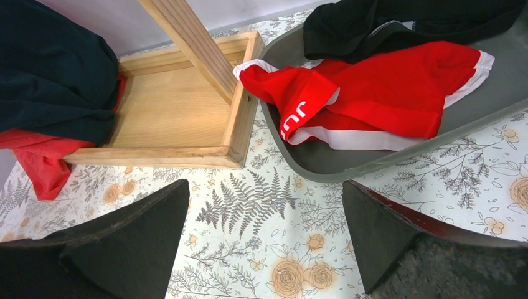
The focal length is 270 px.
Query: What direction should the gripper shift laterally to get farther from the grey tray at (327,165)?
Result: Left.
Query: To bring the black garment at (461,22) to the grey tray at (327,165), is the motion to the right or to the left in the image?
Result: Left.
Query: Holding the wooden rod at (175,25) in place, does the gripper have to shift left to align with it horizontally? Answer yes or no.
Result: Yes.
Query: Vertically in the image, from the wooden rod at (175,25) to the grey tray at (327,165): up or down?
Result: Down.
